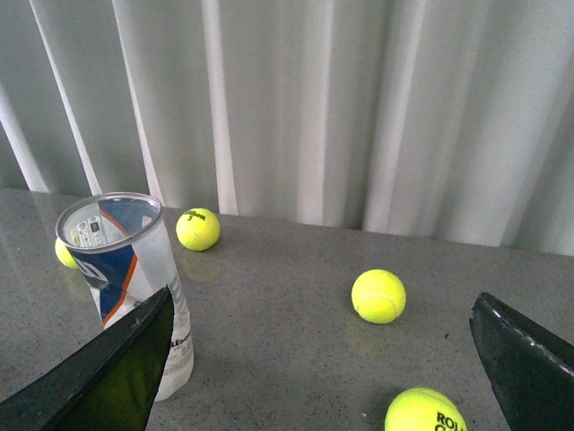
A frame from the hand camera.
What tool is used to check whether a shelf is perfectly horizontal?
A spirit level

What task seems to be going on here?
The gripper seems to be putting tennis balls into a can, or about to.

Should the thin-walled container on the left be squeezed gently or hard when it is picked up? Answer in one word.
Gently

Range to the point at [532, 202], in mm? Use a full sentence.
The camera sees the point at [532, 202] at a depth of 601 mm.

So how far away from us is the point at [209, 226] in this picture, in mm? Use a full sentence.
The point at [209, 226] sits 570 mm from the camera.

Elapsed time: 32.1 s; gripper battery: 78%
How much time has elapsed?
32.1 seconds

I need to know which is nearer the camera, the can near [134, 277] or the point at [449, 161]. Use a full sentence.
Looking at the can near [134, 277] and the point at [449, 161], what sits nearer the lens is the can near [134, 277].

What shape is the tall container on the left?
It is a cylinder with an open round top.

